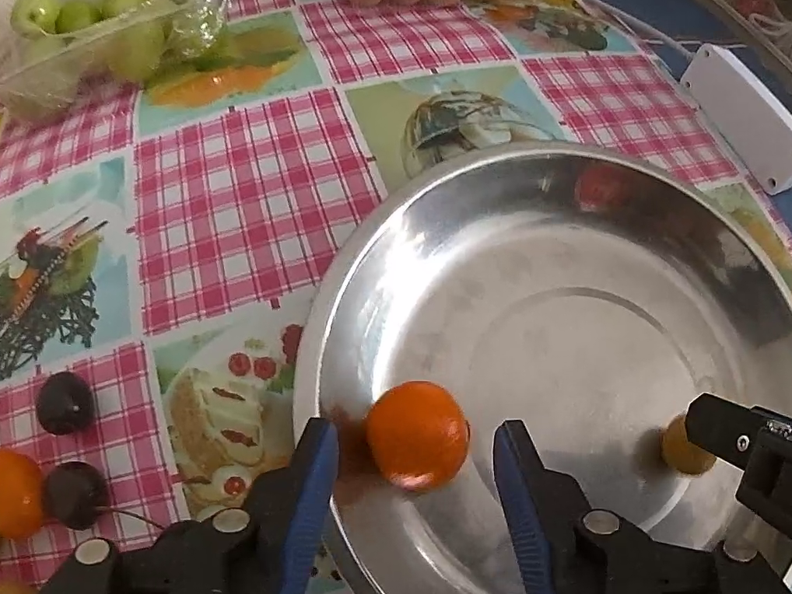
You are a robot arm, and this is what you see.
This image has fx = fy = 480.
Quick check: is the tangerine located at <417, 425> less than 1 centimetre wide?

no

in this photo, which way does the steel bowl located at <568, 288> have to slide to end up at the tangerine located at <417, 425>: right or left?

left

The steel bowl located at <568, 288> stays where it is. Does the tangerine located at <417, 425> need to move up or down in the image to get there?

up

